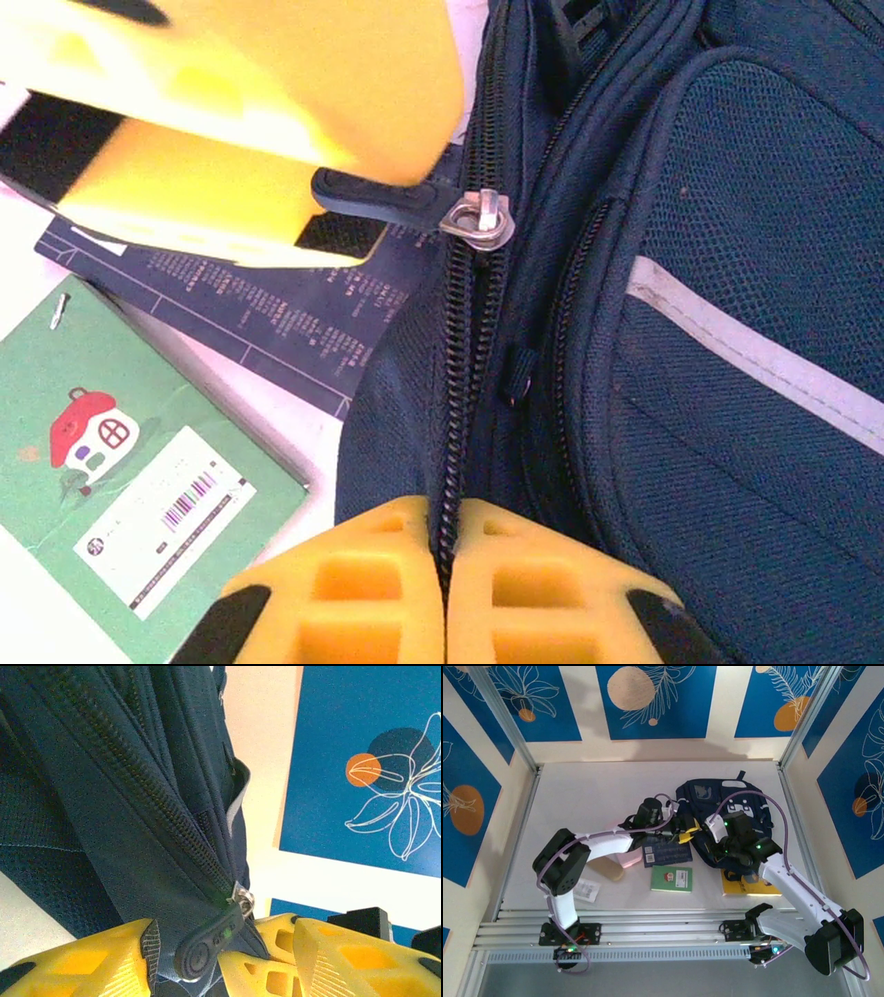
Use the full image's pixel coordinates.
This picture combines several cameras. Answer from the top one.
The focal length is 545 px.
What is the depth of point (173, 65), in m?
0.050
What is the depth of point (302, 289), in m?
0.248
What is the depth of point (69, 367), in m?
0.232
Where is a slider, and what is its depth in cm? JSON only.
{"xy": [475, 215], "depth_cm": 9.1}
